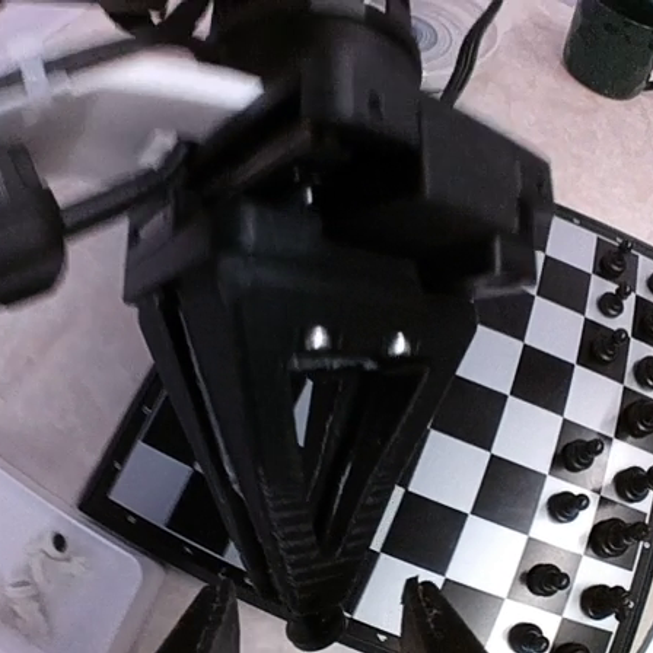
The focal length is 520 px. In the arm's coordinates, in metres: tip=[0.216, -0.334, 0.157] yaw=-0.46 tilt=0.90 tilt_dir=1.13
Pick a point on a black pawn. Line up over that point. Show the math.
Black pawn: pixel (525, 637)
Spot straight below the gripper: (319, 603)
Error right in the image: about 0.089 m
Error up in the image: about -0.031 m
Image right, in the arm's axes = (cos(yaw), sin(yaw)) = (cos(-0.46), sin(-0.46)) = (0.896, -0.444)
Image up, in the arm's axes = (-sin(yaw), cos(yaw)) = (0.444, 0.896)
Move = error right * image right + error up * image up = 0.089 * (0.896, -0.444) + (-0.031) * (0.444, 0.896) = (0.066, -0.067) m
New position = tip + move = (0.216, -0.334) + (0.066, -0.067) = (0.282, -0.401) m
Distance to move = sqrt(0.066^2 + (-0.067)^2) = 0.094 m
Lined up before the move (within 0.02 m)? 0.094 >= 0.02, so no
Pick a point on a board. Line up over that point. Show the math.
Board: pixel (467, 525)
Spot straight below the gripper: (319, 603)
Error right in the image: about 0.065 m
Error up in the image: about 0.026 m
Image right, in the arm's axes = (cos(yaw), sin(yaw)) = (cos(-0.46), sin(-0.46)) = (0.896, -0.444)
Image up, in the arm's axes = (-sin(yaw), cos(yaw)) = (0.444, 0.896)
Move = error right * image right + error up * image up = 0.065 * (0.896, -0.444) + 0.026 * (0.444, 0.896) = (0.070, -0.006) m
New position = tip + move = (0.216, -0.334) + (0.070, -0.006) = (0.286, -0.340) m
Distance to move = sqrt(0.070^2 + (-0.006)^2) = 0.070 m
Lined up before the move (within 0.02 m)? 0.070 >= 0.02, so no
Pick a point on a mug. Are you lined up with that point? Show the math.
Mug: pixel (620, 37)
Spot straight below the gripper: (319, 603)
Error right in the image: about 0.249 m
Error up in the image: about 0.358 m
Image right, in the arm's axes = (cos(yaw), sin(yaw)) = (cos(-0.46), sin(-0.46)) = (0.896, -0.444)
Image up, in the arm's axes = (-sin(yaw), cos(yaw)) = (0.444, 0.896)
Move = error right * image right + error up * image up = 0.249 * (0.896, -0.444) + 0.358 * (0.444, 0.896) = (0.382, 0.210) m
New position = tip + move = (0.216, -0.334) + (0.382, 0.210) = (0.598, -0.124) m
Distance to move = sqrt(0.382^2 + 0.210^2) = 0.436 m
Lined up (within 0.02 m)? 0.436 >= 0.02, so no
